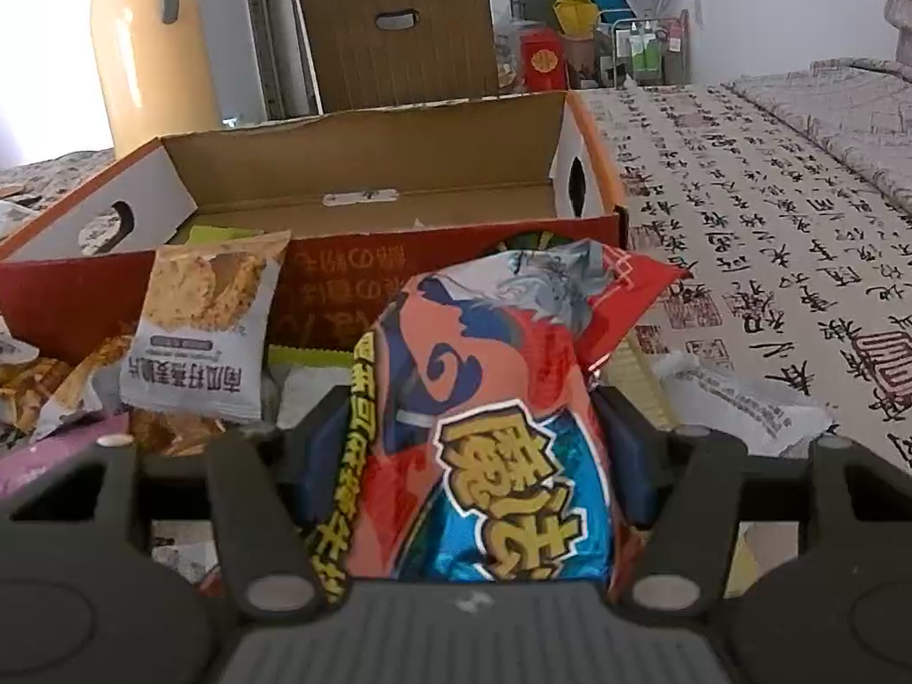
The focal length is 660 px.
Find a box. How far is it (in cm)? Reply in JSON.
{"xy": [397, 37], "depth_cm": 126.4}
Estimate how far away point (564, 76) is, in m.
2.02
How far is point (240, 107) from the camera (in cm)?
318.8
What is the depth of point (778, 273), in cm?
32.9
